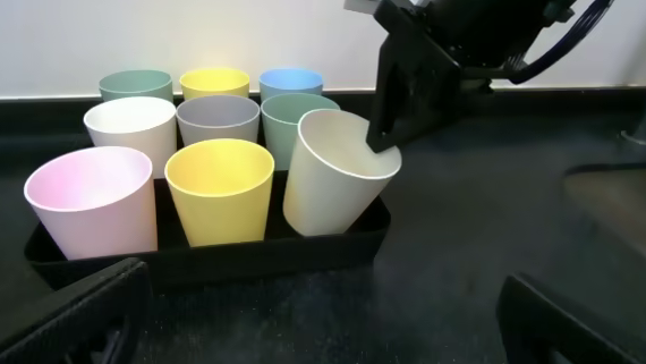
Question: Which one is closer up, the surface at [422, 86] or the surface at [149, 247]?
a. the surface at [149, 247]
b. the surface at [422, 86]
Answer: b.

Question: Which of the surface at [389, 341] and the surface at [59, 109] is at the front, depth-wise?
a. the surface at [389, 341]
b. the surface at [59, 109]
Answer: a.

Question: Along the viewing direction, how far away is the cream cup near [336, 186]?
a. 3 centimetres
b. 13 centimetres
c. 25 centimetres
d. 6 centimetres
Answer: c.

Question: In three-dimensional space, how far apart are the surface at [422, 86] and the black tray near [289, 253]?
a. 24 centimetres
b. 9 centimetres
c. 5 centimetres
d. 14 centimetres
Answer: d.

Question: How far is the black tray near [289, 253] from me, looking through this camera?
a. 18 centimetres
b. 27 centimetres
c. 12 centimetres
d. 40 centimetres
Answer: b.

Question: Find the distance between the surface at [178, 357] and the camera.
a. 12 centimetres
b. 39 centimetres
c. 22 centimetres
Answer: c.

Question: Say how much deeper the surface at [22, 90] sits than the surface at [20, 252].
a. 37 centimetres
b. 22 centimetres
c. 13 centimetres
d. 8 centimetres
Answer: c.

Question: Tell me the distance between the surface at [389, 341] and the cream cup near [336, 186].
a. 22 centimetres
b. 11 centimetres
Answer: b.

